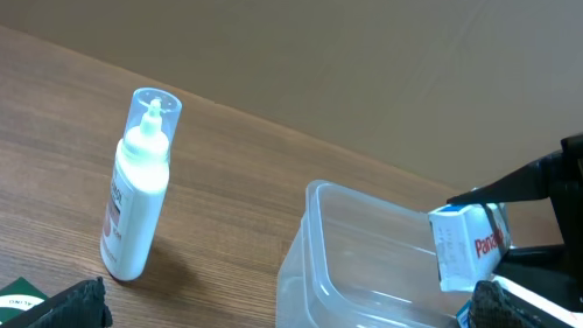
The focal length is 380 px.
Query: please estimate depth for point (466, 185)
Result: Roughly 0.702 meters
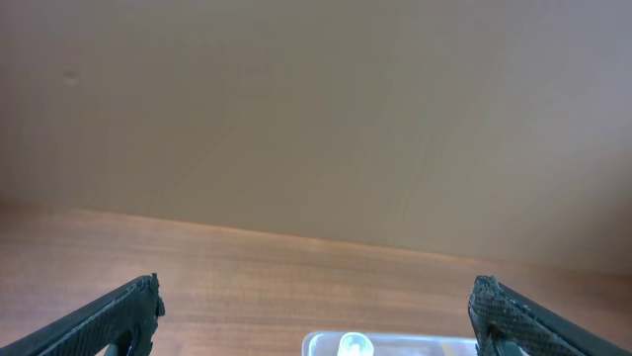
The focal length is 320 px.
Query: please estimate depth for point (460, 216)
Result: Roughly 0.677 meters
